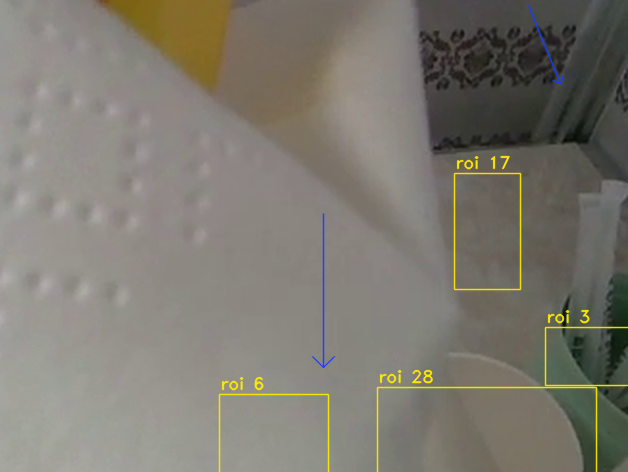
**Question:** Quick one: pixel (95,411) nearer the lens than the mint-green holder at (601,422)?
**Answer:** Yes

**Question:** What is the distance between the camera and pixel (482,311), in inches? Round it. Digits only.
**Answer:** 24

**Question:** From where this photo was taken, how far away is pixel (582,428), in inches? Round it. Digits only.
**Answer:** 16

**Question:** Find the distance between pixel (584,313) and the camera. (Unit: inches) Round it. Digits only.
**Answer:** 17

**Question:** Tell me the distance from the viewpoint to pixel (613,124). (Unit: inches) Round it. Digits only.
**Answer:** 31

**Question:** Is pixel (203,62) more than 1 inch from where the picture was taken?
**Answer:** Yes

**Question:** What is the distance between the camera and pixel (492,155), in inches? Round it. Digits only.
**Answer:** 30

